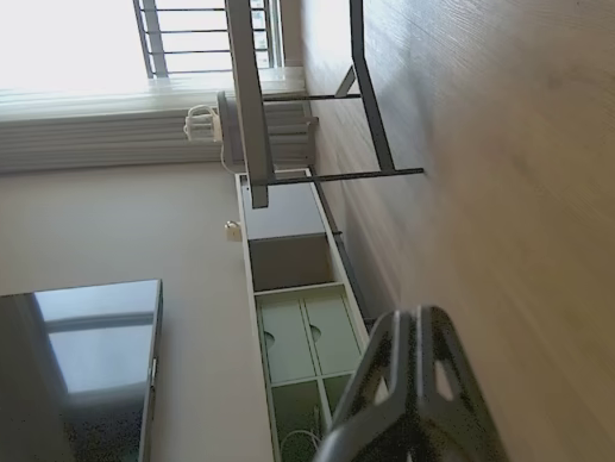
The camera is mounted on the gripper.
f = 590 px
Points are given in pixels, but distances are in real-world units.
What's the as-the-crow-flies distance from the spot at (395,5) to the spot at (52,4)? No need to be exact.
9 feet
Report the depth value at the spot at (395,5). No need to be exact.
6 feet, roughly.
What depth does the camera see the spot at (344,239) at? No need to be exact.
Somewhere near 10 feet.
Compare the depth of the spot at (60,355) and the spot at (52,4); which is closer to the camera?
the spot at (60,355)
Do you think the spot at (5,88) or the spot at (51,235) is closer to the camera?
Closer: the spot at (51,235)
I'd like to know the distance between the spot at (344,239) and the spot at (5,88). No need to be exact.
Roughly 8 feet in a straight line.
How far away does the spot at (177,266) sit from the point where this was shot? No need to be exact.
10 feet from the camera.
